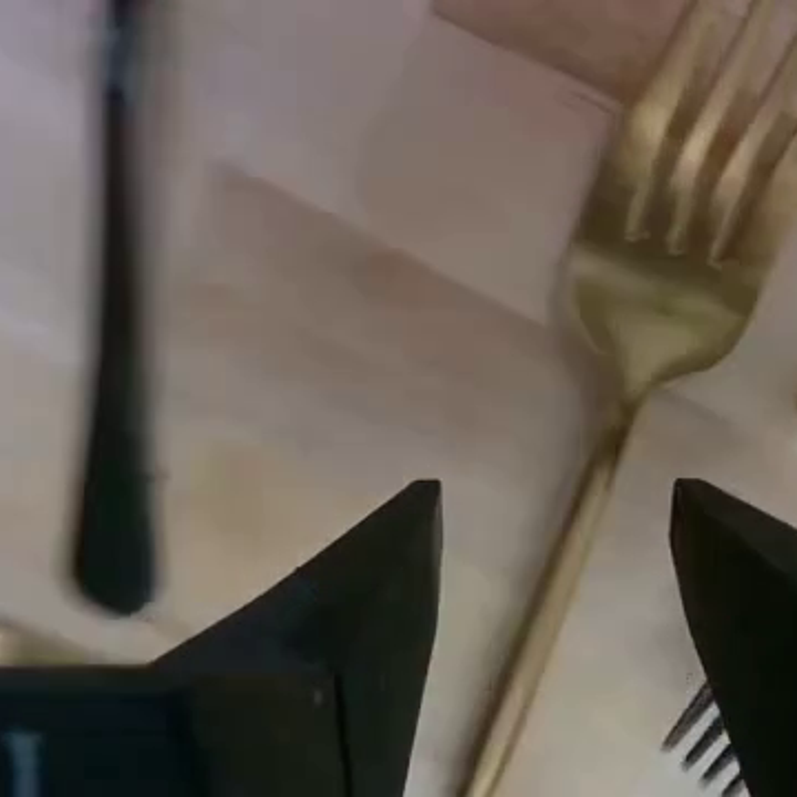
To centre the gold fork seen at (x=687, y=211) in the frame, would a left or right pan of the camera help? right
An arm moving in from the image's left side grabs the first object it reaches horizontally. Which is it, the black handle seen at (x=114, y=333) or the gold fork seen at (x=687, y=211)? the black handle
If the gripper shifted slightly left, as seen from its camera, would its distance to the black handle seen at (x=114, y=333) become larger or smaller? smaller
